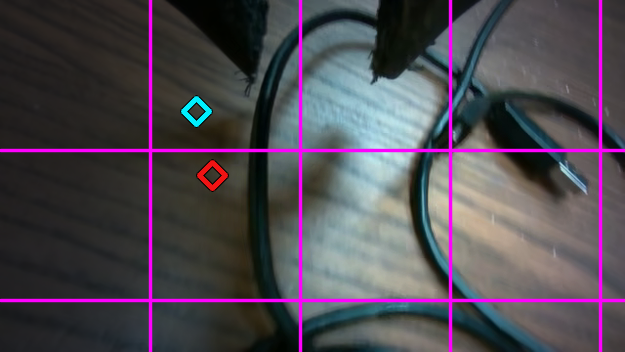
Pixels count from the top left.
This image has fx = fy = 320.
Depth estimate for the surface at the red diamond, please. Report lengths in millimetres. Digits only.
99
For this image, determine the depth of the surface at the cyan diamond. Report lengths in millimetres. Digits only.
107
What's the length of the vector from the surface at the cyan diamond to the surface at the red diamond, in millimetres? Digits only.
25
